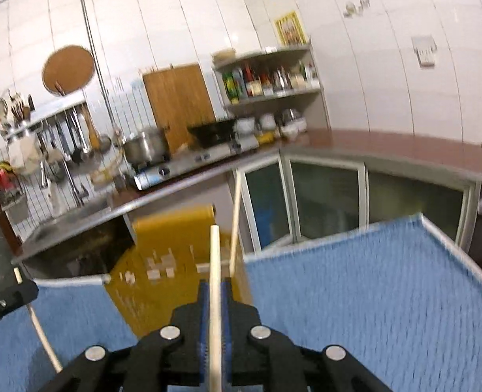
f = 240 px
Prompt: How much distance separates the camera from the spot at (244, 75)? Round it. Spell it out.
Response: one hundred sixty-two centimetres

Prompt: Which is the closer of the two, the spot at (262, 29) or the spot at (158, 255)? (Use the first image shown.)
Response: the spot at (158, 255)

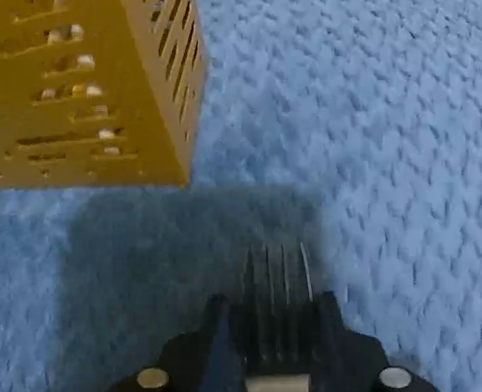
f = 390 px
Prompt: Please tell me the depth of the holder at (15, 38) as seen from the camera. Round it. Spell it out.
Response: nine centimetres

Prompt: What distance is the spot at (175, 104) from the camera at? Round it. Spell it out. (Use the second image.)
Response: thirteen centimetres

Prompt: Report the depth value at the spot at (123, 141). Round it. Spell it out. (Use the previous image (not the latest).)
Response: one hundred sixteen centimetres

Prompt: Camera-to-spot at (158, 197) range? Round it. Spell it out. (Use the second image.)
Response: fifteen centimetres

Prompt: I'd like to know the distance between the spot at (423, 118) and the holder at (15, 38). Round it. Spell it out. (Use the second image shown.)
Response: sixteen centimetres

